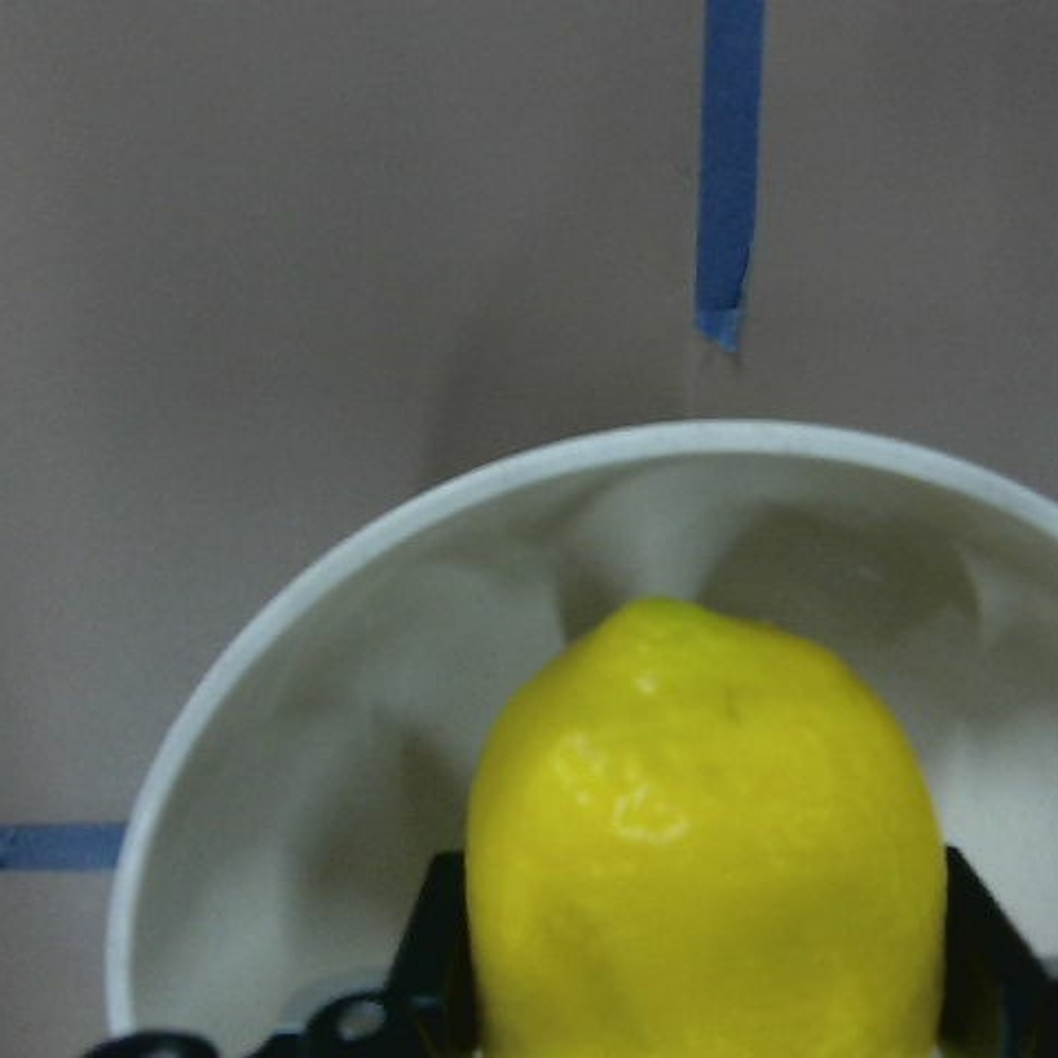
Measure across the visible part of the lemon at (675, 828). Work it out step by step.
Real size ≈ 6.7 cm
Edges: (468, 828), (937, 828)
Size in pixels = 937 - 468 = 469 px
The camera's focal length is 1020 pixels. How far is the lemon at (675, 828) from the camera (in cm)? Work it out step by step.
Distance from the camera = focal length * real size / size in pixels = 1020 * 6.7 / 469 = 14.6 cm
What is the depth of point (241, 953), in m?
0.148
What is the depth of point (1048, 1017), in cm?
10.7
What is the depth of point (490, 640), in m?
0.182
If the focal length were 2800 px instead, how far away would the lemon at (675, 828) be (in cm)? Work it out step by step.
Distance from the camera = focal length * real size / size in pixels = 2800 * 6.7 / 469 = 40.0 cm
